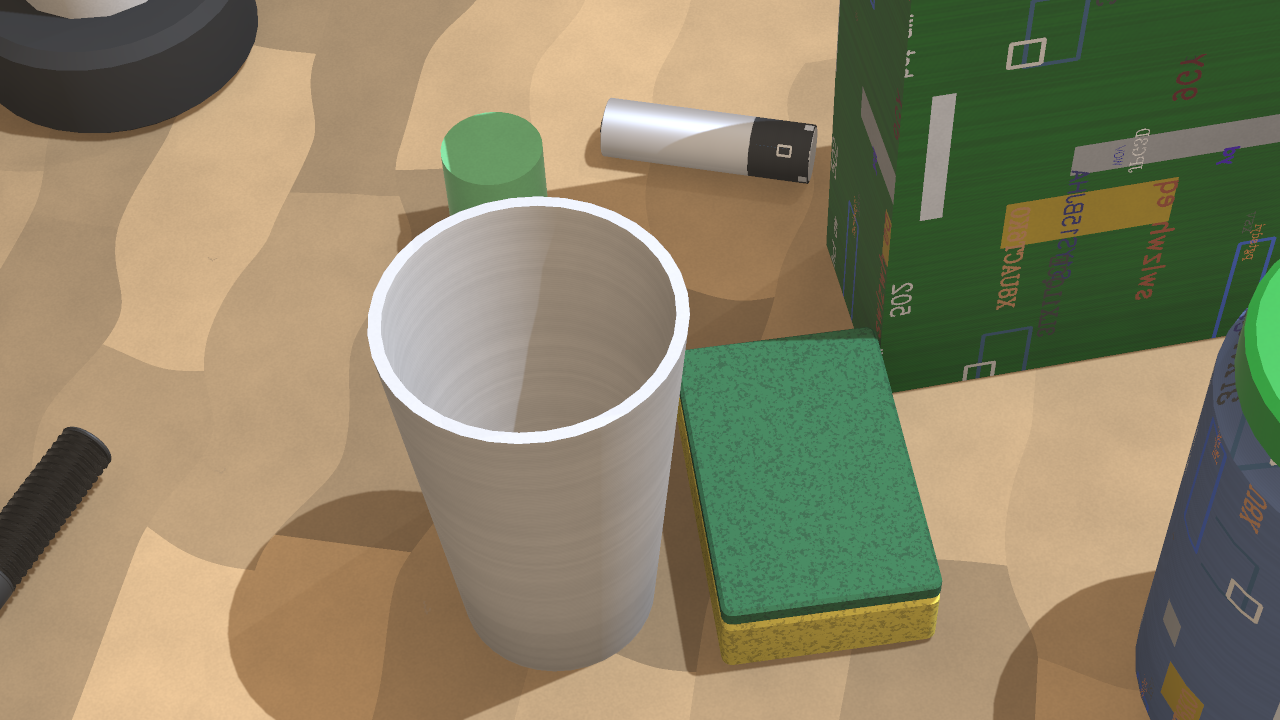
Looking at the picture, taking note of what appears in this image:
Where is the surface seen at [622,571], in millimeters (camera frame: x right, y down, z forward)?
(-4, 52, 516)

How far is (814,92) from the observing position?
0.679m

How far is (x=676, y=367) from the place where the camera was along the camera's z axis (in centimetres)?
46.8

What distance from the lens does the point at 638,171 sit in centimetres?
65.9

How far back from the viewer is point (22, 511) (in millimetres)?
562

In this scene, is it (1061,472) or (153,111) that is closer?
(1061,472)

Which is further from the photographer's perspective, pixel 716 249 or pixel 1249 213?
pixel 716 249

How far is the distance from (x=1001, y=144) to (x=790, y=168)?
0.123 m

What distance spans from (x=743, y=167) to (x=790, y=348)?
88 mm

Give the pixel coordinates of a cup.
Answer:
(537, 360)

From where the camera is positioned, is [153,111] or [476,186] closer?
[476,186]

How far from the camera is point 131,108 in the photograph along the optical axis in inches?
26.22

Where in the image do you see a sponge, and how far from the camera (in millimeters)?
[805, 497], 547 millimeters

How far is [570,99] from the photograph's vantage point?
680mm

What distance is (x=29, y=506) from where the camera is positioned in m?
0.563

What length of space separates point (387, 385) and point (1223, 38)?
22.0 cm

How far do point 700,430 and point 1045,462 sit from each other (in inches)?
3.90

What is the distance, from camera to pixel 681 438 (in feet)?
1.931

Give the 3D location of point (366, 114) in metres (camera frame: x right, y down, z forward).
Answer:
(-0.088, -0.079, 0.679)
